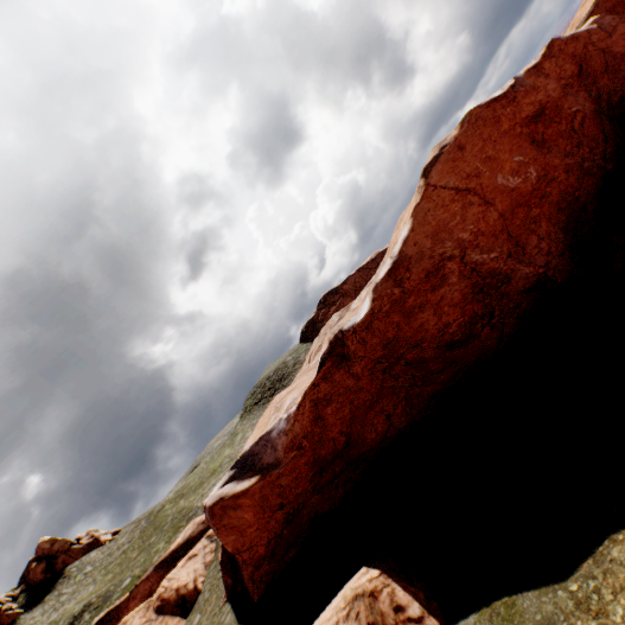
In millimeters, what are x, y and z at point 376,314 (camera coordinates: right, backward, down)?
(2851, -16425, 103)

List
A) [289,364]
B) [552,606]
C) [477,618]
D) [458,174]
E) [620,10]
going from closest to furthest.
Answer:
1. [552,606]
2. [477,618]
3. [458,174]
4. [620,10]
5. [289,364]

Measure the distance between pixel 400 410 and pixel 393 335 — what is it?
14.9 ft

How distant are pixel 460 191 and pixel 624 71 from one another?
51.3 feet

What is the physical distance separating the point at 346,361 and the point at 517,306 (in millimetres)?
8463

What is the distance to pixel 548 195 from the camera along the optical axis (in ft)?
57.2

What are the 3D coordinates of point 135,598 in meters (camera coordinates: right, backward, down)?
(-14.02, -30.86, 22.88)

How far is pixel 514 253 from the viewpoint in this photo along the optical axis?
1647cm

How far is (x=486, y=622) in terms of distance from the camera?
9.56 metres

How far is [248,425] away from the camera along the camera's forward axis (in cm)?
5831

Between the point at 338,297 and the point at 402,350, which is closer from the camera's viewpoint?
the point at 402,350

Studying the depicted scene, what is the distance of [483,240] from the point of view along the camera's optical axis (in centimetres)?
1627

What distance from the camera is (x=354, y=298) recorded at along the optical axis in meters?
63.5

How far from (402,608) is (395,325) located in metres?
10.0

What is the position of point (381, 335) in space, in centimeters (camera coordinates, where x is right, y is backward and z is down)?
(315, -1688, 101)

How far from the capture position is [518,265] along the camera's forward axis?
16.4 meters

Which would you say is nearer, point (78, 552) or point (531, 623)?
point (531, 623)

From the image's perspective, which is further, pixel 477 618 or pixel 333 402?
pixel 333 402

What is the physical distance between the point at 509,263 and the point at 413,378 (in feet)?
22.7

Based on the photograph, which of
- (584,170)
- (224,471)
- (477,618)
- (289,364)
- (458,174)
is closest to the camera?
(477,618)

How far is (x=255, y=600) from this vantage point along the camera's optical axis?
782 inches

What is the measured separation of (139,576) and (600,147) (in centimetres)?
5275

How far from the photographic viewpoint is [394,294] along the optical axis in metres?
16.0
